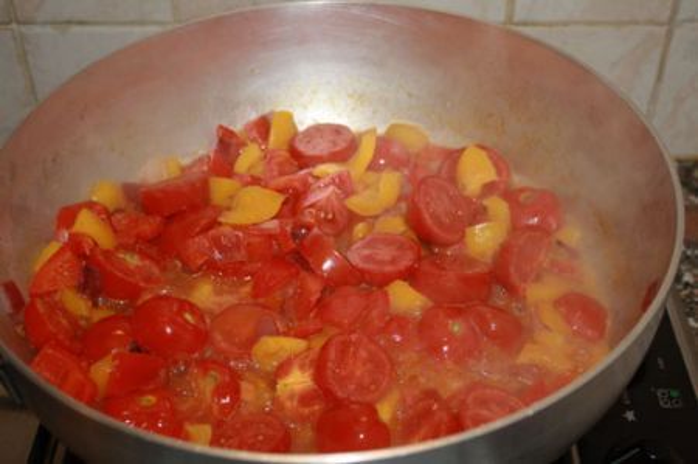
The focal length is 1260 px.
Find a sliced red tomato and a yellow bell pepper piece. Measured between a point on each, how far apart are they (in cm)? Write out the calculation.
Sliced red tomato: at (146, 412), depth ≈ 53.6 cm
Yellow bell pepper piece: at (253, 205), depth ≈ 64.0 cm
Offset in the image plane ≈ 9.7 cm
Depth offset = 64.0 - 53.6 = 10.4 cm
Straight-line distance = sqrt(offset in the image plane^2 + depth offset^2) = sqrt(9.7^2 + 10.4^2) = 14.2 cm
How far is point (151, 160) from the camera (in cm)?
67.7
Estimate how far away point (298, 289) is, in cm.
61.0
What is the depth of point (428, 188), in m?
0.638
